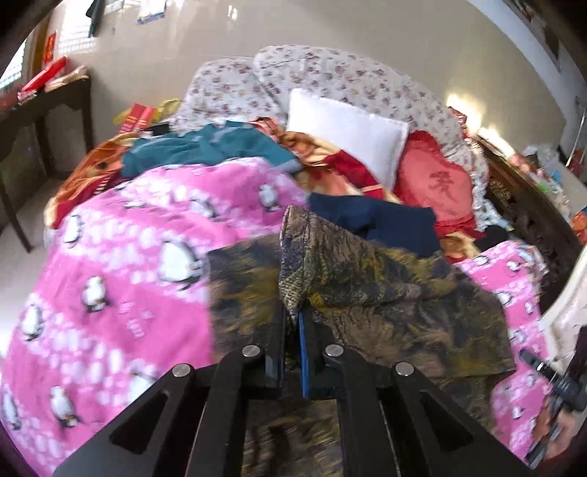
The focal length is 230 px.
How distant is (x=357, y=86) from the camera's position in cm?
61.2

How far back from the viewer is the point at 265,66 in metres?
0.596

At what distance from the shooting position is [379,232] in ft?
1.150

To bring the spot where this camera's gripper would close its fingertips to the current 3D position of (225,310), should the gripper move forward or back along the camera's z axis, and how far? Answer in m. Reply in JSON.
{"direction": "forward", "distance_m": 0.062}

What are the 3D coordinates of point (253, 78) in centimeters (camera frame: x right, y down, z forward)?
(-13.3, -58.4, 61.5)

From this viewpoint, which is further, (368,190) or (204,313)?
(368,190)

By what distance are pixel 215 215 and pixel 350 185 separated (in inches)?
14.96

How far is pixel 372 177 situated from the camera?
554mm

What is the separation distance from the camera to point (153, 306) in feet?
0.637

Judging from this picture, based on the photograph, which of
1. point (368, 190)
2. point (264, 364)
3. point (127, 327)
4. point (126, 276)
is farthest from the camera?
point (368, 190)

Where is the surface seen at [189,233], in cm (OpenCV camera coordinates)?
(-10.8, -1.4, 22.3)

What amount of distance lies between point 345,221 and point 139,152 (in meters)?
0.450

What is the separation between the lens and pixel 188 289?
209 mm

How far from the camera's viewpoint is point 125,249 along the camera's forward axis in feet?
0.665

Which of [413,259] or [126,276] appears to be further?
[413,259]

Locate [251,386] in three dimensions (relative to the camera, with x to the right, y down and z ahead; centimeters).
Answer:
(-1.3, 4.7, 6.5)

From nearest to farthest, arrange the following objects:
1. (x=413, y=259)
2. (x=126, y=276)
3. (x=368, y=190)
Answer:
(x=126, y=276) → (x=413, y=259) → (x=368, y=190)

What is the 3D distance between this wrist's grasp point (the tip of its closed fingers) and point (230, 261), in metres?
0.098

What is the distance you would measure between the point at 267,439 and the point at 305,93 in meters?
0.820

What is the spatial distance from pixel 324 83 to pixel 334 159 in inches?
13.03

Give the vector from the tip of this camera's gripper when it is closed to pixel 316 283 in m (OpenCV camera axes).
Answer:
(0.016, -0.011, 0.012)

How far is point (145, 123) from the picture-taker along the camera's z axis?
807 millimetres

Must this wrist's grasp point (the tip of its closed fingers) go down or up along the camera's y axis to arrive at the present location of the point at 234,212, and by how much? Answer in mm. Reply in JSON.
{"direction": "up", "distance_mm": 84}

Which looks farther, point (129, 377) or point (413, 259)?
point (413, 259)

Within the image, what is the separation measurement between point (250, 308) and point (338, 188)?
435 mm

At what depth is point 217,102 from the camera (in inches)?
24.87

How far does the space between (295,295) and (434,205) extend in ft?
2.393
